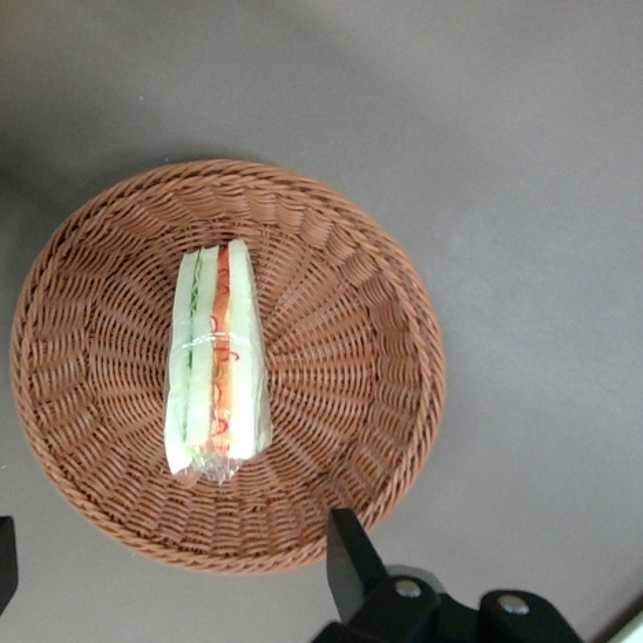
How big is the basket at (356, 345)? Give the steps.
True size ≈ 29.0 cm
Opposite edges: (10, 366), (444, 366)
Apparent size = 444 - 10 = 434 px
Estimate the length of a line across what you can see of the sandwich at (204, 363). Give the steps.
True size ≈ 5.7 cm
Opposite edges: (168, 366), (264, 359)
Apparent size = √((264 - 168)² + (366 - 359)²) = 96 px
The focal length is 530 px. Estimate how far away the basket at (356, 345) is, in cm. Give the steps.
Distance from the camera = focal length × true size / apparent size = 530 × 29.0 / 434 = 35.4 cm
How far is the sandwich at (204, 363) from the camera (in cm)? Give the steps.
Distance from the camera = focal length × true size / apparent size = 530 × 5.7 / 96 = 31.5 cm
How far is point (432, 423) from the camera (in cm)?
34.7
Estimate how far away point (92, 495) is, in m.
0.396
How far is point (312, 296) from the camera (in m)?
0.375
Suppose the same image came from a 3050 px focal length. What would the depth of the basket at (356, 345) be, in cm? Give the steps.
Distance from the camera = focal length × true size / apparent size = 3050 × 29.0 / 434 = 203.8 cm
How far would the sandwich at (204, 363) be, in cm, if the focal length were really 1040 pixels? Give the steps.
Distance from the camera = focal length × true size / apparent size = 1040 × 5.7 / 96 = 61.8 cm
